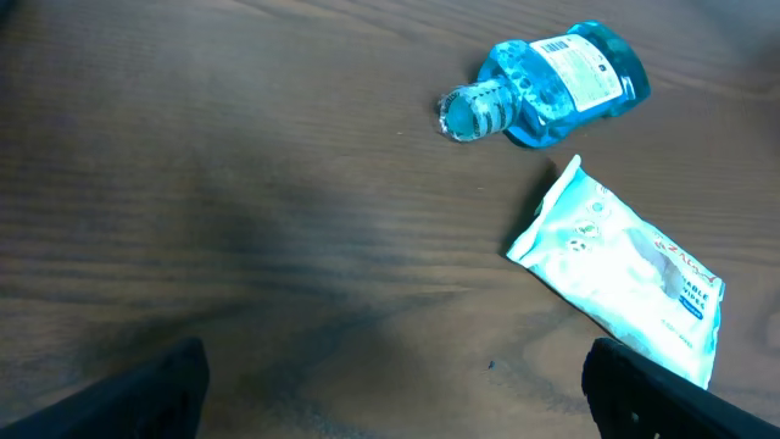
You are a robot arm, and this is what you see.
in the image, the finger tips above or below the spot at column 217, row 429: Above.
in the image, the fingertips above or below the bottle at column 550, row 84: Below.
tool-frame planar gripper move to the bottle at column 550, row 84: Right 9.8 cm, then up 4.0 cm.
